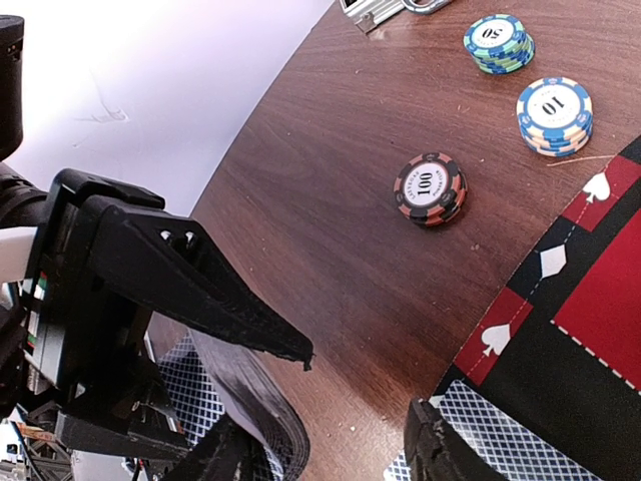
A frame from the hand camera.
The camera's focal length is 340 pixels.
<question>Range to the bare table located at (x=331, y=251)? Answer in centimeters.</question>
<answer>22.2 centimeters</answer>
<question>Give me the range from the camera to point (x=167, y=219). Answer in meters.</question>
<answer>0.111 meters</answer>
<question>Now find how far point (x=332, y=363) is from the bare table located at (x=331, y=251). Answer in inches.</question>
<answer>2.8 inches</answer>
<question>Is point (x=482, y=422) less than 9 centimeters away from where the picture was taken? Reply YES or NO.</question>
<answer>NO</answer>
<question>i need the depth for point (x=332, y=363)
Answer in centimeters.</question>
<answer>18.9 centimeters</answer>
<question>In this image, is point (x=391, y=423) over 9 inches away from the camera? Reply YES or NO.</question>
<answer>NO</answer>
